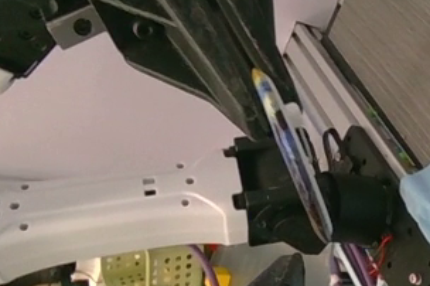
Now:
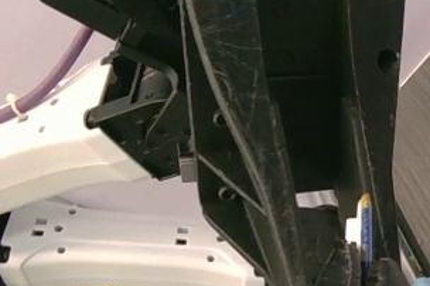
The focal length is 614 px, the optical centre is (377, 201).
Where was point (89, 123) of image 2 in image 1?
moved
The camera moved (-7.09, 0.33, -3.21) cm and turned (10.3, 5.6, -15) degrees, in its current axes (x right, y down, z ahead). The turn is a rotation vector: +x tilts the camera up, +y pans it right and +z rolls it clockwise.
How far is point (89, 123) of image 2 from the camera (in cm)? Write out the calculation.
Match in image 1: it moved, so can't triangulate
Depth ≈ 33.7 cm
